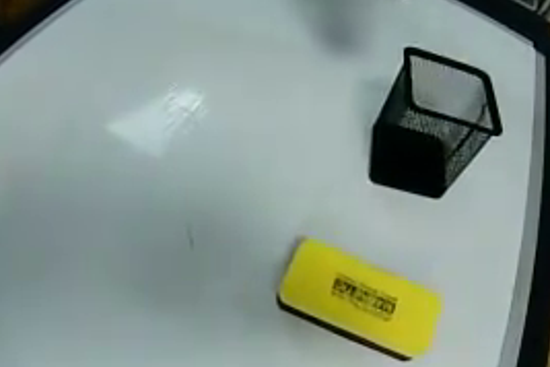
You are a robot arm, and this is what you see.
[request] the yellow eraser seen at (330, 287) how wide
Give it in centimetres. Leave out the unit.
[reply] 5.0
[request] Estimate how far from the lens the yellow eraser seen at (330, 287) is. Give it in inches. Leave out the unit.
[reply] 11.4
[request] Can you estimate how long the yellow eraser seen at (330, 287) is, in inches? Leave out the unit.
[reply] 4.3
